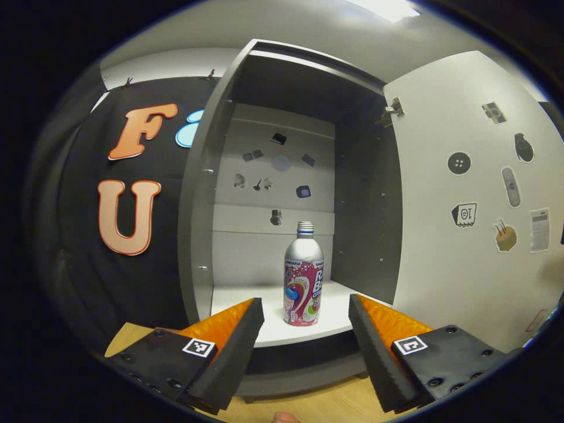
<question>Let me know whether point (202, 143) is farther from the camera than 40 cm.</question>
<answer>No</answer>
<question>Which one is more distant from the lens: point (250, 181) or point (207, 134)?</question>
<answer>I'd go with point (250, 181).</answer>
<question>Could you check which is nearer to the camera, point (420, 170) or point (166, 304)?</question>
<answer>Point (420, 170) is the nearer one.</answer>
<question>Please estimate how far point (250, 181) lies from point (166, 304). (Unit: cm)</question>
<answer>About 61.7 cm.</answer>
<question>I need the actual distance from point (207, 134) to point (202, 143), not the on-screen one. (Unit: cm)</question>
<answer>It comes to 1.4 cm.</answer>
